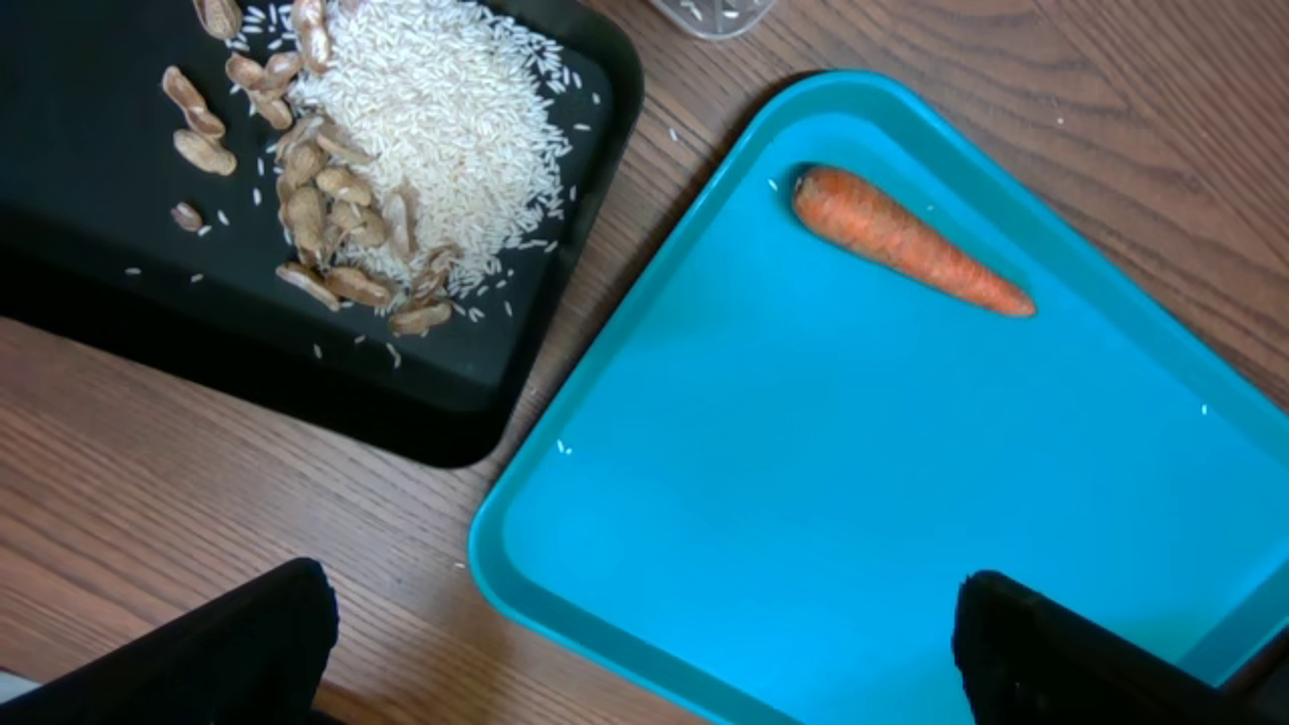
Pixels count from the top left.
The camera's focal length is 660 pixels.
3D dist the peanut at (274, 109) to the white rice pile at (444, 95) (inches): 2.6
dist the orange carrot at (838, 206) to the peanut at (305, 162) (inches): 8.5
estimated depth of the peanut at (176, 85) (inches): 9.9
